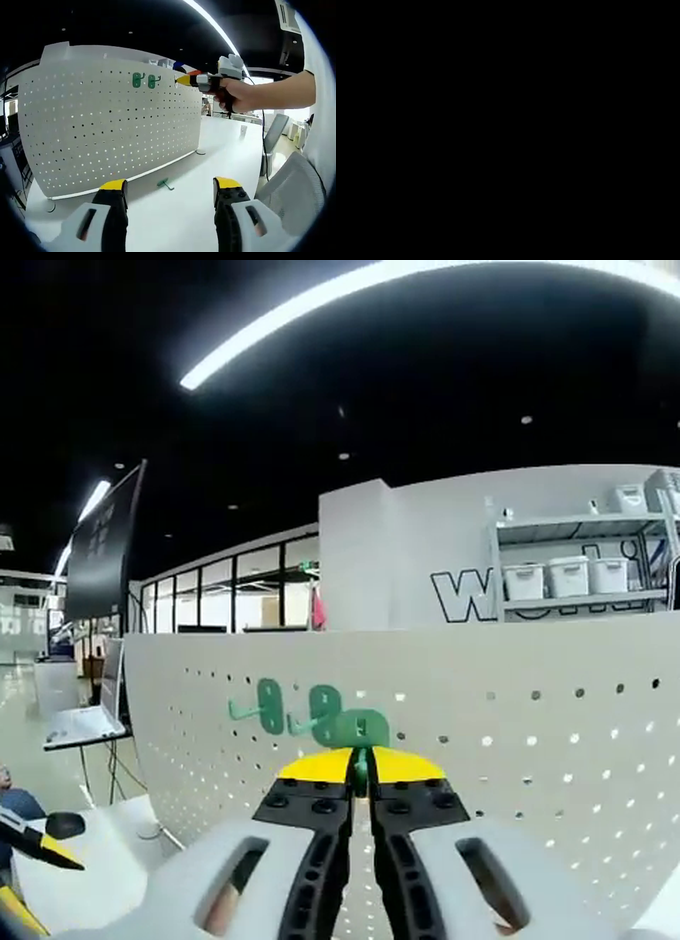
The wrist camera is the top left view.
sensor-to-white pegboard seen at column 105, row 126 distance:
25.2cm
measured distance the white pegboard seen at column 105, row 126 to the white table seen at column 235, row 157:
58.0cm
Euclidean the point at column 245, row 53–the point at column 90, row 200:
475.3cm
the point at column 147, row 141 depth (from camera):
35.4cm
estimated 3D distance, the point at column 230, row 45 to the point at column 162, row 116:
306.9cm
3D dist the point at column 147, row 141 to the point at column 210, row 148:
40.3cm
depth to the point at column 143, row 139:
34.3cm
